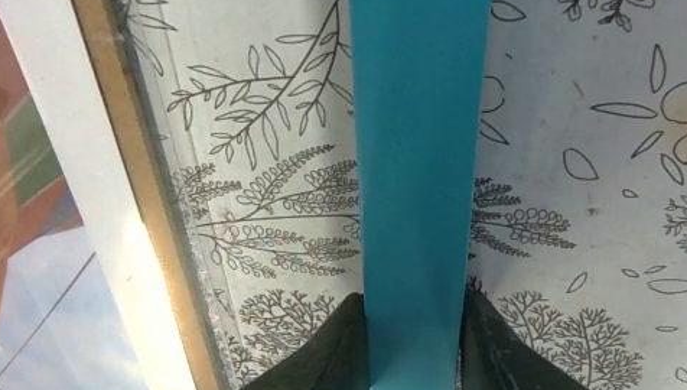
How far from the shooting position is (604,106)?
4.30 inches

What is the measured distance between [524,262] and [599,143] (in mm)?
34

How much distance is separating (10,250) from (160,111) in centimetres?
7.0

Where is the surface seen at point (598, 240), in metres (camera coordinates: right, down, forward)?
(0.054, 0.010, 0.127)

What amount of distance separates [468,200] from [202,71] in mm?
57

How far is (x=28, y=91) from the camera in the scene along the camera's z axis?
0.140 metres

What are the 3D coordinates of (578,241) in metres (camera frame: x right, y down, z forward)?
(0.050, 0.010, 0.129)

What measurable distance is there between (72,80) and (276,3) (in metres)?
0.049

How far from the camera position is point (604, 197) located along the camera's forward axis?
120 millimetres

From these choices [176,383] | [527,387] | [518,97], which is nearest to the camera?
[527,387]

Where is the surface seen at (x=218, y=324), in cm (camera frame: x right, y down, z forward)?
(-3.4, 3.5, 17.4)

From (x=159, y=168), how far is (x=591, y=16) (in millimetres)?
95

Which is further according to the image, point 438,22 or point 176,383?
point 176,383

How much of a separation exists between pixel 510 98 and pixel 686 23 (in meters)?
0.032

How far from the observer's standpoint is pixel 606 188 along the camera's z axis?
0.119 m

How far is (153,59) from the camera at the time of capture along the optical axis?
12.8 centimetres

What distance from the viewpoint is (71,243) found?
164 mm

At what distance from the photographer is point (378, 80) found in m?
0.101

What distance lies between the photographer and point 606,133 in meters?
0.112

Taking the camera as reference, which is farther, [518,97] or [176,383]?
[176,383]

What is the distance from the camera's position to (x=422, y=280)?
0.124 metres

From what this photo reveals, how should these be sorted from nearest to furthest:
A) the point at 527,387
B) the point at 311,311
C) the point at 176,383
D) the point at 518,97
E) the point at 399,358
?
the point at 527,387 < the point at 518,97 < the point at 399,358 < the point at 311,311 < the point at 176,383

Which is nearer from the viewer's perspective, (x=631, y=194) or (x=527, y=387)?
(x=527, y=387)
